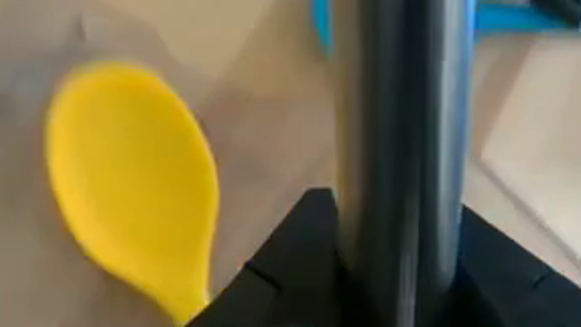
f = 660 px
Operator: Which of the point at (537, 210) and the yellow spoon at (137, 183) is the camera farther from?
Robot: the point at (537, 210)
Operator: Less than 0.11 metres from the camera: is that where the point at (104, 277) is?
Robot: no
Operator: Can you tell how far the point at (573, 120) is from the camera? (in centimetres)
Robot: about 29.5 centimetres
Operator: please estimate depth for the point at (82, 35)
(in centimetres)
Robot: about 19.4 centimetres
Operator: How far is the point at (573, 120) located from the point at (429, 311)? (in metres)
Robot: about 0.254 metres
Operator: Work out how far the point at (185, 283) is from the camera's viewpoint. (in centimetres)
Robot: about 18.9 centimetres
